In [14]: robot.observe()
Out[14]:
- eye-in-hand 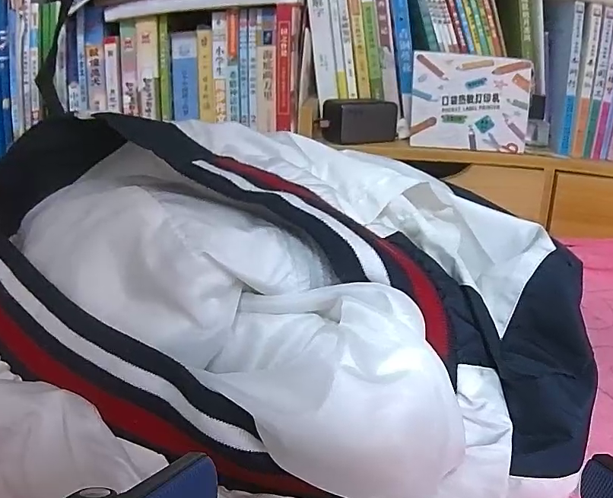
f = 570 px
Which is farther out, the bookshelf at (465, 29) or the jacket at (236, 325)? bookshelf
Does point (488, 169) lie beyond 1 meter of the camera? no
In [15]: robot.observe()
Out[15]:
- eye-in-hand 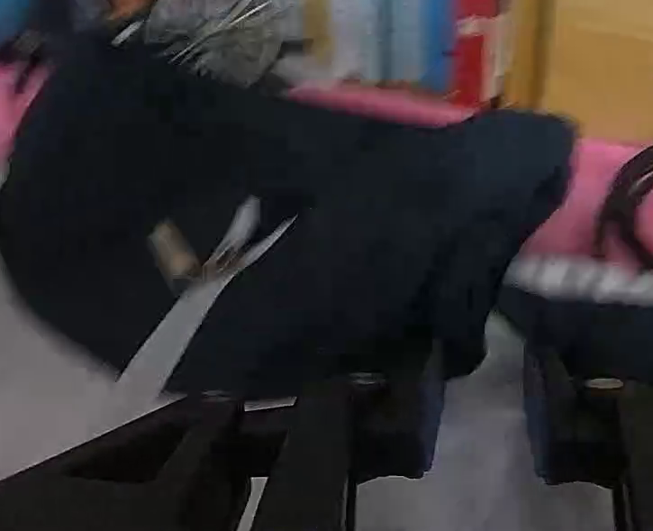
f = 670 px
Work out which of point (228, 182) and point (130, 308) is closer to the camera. point (130, 308)
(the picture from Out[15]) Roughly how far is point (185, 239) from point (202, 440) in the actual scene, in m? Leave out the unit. 0.125
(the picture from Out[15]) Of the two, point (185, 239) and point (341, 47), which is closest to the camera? point (185, 239)
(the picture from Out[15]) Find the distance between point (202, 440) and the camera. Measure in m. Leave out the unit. 0.083
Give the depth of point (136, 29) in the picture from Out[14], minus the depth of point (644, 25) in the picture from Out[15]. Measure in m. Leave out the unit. 0.338
